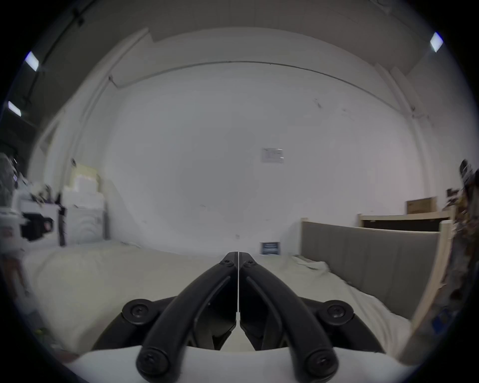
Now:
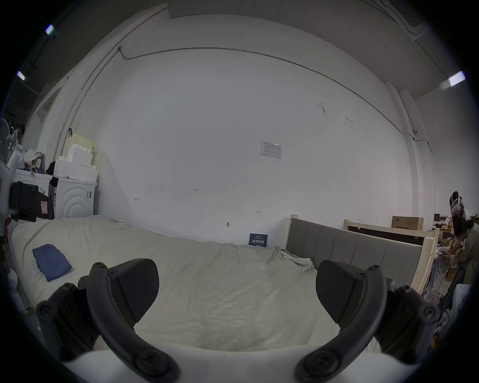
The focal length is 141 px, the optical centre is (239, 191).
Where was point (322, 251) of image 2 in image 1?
[336, 253]
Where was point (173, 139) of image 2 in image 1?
[173, 158]
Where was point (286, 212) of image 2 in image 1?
[295, 216]
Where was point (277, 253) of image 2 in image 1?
[291, 260]
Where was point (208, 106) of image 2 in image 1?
[203, 121]
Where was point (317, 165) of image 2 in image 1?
[321, 164]
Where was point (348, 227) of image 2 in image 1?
[361, 222]
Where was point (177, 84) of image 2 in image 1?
[170, 103]
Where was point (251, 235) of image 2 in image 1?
[262, 244]
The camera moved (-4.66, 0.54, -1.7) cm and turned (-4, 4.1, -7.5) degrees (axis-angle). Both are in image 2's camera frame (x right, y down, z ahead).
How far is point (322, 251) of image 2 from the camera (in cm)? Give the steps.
Match in image 1: (336, 253)
Lens distortion: too large to triangulate
Estimated depth ≈ 69.9 cm
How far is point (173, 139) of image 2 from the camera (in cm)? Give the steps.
Match in image 1: (173, 158)
Lens distortion: too large to triangulate
Estimated depth ≈ 128.5 cm
